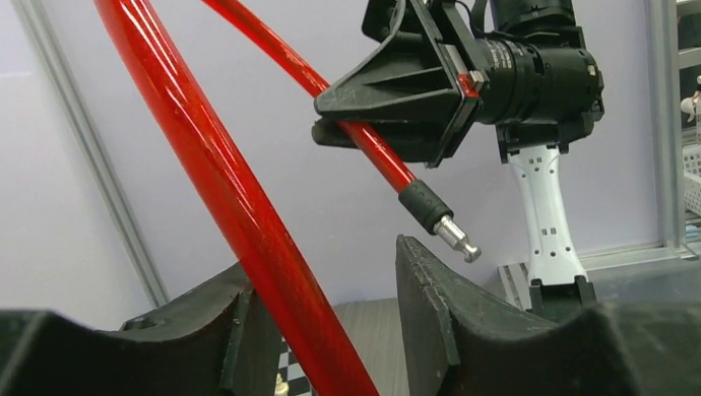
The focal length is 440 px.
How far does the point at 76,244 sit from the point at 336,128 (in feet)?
2.52

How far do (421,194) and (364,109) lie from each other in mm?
56

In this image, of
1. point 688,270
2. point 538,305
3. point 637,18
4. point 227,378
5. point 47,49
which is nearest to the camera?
point 227,378

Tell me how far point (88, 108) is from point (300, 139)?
434mm

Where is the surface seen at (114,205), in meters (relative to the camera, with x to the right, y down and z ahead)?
(-0.487, 0.015, 0.900)

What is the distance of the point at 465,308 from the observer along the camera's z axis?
0.272ft

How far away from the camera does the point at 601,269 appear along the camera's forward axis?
29.60 inches

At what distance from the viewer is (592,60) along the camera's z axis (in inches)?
12.01

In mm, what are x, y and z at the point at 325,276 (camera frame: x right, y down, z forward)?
(-51, 160, 899)

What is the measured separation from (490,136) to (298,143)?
0.34 m

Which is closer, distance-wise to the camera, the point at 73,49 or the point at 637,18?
the point at 637,18

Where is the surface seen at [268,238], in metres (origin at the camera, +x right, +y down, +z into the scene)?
(-0.018, 0.009, 0.095)

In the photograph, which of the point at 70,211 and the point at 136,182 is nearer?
the point at 70,211

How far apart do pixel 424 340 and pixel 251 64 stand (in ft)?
2.48

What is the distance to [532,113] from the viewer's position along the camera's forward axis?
302mm

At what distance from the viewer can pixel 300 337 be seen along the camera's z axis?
96mm

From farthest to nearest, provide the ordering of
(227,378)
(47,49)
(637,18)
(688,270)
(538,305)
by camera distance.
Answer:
(47,49) > (688,270) > (637,18) > (538,305) > (227,378)

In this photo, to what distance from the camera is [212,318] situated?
0.250 ft

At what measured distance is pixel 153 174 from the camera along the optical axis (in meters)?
0.88

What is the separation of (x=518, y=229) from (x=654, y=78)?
322mm

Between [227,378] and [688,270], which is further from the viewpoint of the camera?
[688,270]

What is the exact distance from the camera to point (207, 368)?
0.06 meters

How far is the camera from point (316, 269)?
35.31 inches
